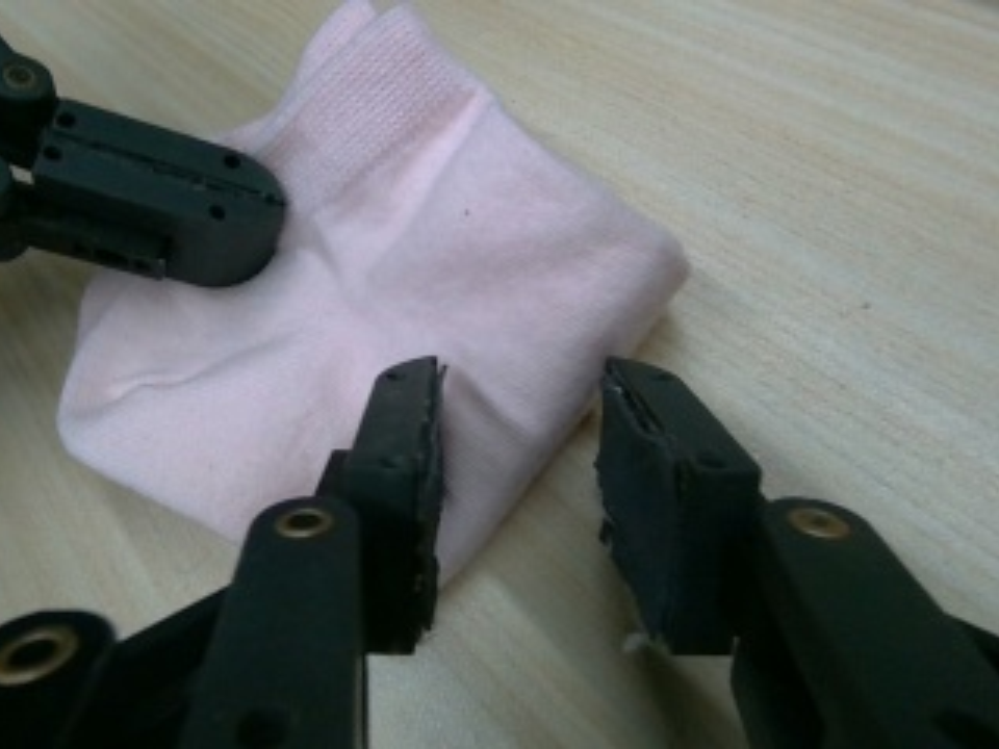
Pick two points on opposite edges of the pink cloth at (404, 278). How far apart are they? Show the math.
True size ≈ 7.5 cm
Edge pixels: (197, 518), (526, 138)
Apparent size = sqrt((526 - 197)^2 + (518 - 138)^2) = 503 px
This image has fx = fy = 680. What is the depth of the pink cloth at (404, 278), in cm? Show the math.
Distance = focal length * true size / apparent size = 680 * 7.5 / 503 = 10.1 cm
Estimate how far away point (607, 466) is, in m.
0.088
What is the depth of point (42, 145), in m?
0.113
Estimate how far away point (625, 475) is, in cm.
8.2
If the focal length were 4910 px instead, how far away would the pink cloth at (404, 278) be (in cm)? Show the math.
Distance = focal length * true size / apparent size = 4910 * 7.5 / 503 = 73.2 cm
